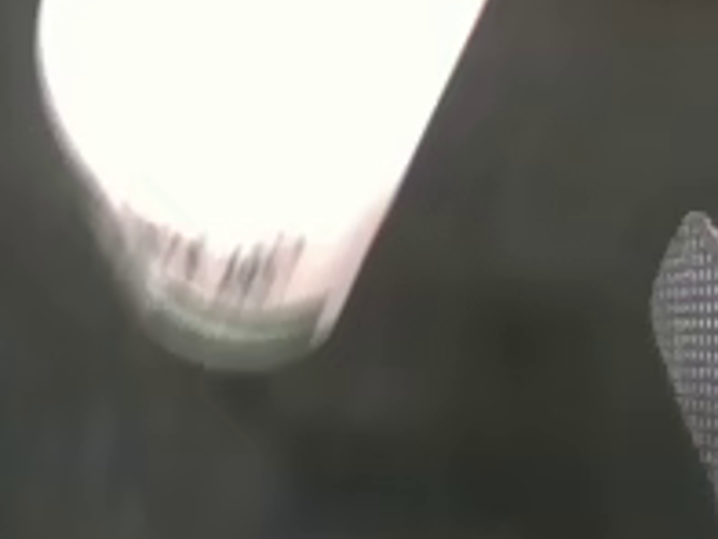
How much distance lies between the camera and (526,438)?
0.775 ft

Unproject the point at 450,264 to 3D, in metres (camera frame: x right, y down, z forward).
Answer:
(0.017, -0.001, 0.245)

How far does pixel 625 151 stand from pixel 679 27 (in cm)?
3.1

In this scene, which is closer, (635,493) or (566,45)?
(635,493)

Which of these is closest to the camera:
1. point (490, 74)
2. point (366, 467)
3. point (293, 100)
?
point (293, 100)

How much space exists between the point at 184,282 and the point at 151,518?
55 millimetres

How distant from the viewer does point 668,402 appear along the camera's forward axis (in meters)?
0.241

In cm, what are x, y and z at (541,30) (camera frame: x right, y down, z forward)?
(3.7, -5.0, 26.2)

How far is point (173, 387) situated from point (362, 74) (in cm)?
11.2

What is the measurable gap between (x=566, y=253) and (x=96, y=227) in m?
0.095

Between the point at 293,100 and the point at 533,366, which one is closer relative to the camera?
the point at 293,100

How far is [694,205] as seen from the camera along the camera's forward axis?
25.4cm

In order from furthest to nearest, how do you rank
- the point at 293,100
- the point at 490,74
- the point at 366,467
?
the point at 490,74 > the point at 366,467 > the point at 293,100

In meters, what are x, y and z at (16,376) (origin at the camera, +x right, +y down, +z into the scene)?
(-0.069, 0.022, 0.231)

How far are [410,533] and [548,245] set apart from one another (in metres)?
0.064

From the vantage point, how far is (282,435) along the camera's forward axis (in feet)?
0.762

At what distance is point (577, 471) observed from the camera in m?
0.235

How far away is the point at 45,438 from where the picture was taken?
0.228m

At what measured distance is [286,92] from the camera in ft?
0.447

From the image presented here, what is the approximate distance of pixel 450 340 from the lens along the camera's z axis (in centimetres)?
24.1

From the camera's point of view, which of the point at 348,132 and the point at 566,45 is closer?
the point at 348,132

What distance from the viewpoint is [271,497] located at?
0.752 ft
